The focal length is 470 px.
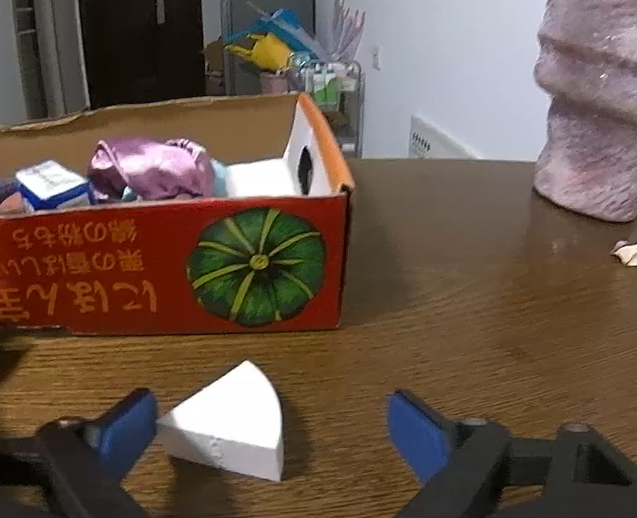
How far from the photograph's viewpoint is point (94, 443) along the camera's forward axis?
8.3cm

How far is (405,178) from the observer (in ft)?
1.325

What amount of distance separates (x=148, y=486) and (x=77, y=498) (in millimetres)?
96

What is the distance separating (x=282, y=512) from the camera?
0.137m

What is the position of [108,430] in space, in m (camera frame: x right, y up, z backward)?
(-0.045, -0.037, -0.090)

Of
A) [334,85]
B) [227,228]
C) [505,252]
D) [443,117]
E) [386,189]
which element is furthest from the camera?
[334,85]

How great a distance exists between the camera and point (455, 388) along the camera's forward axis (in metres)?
0.189

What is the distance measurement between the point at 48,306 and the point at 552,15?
0.413 meters

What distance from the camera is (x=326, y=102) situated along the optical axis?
67.43 inches

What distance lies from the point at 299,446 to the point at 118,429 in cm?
8.3

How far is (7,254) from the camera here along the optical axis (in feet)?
0.575

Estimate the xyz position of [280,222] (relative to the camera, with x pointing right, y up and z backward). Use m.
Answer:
(-0.015, 0.014, -0.184)

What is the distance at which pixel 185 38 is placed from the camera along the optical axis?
12.988 feet

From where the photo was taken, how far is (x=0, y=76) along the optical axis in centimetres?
229.7

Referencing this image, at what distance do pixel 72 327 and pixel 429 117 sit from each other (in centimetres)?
118.4

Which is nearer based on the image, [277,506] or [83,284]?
[277,506]

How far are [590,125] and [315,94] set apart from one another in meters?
1.481

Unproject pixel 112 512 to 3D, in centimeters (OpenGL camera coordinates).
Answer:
(-2.9, -3.6, -5.5)

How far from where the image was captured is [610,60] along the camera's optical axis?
28.1 cm

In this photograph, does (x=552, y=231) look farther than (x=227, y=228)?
Yes

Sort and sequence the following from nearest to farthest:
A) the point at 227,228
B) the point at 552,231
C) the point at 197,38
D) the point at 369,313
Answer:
the point at 227,228
the point at 369,313
the point at 552,231
the point at 197,38

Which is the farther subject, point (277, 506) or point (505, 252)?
point (505, 252)

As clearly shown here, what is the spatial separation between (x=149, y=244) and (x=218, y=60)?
4147 mm
